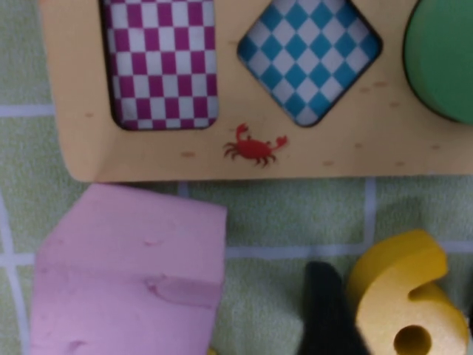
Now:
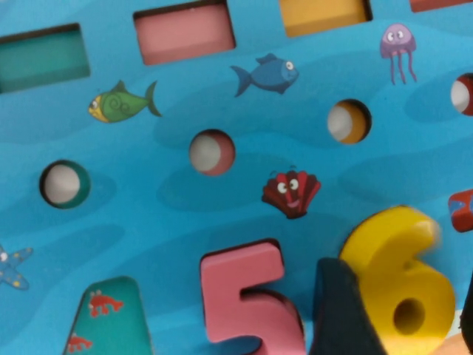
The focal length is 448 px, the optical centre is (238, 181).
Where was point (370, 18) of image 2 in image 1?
out of view
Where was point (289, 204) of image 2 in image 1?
out of view
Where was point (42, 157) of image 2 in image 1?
out of view
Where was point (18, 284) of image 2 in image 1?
out of view
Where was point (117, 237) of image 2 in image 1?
out of view
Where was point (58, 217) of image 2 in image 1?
out of view
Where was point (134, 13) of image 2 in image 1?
out of view
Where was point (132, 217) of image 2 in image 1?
out of view
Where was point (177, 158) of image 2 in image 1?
out of view
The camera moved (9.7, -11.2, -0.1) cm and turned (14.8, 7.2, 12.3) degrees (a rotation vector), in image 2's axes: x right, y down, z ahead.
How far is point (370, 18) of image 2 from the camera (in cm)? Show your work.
Same point in image 1: out of view, so can't triangulate
Depth by eye ≈ 12.7 cm
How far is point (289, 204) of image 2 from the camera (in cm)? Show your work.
Same point in image 1: out of view, so can't triangulate
Depth by eye ≈ 12.2 cm
